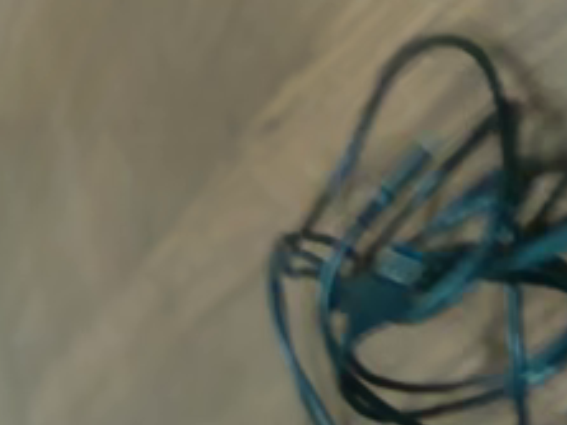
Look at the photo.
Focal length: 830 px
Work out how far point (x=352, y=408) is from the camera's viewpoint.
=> 44.2 cm.
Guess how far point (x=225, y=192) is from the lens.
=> The depth is 53.9 cm.
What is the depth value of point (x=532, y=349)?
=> 33.7 cm.
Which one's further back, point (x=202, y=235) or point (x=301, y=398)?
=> The farther one is point (x=202, y=235).
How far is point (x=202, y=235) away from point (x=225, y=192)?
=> I'd say 4.9 cm.
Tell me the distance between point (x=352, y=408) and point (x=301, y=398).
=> The distance is about 5.5 cm.
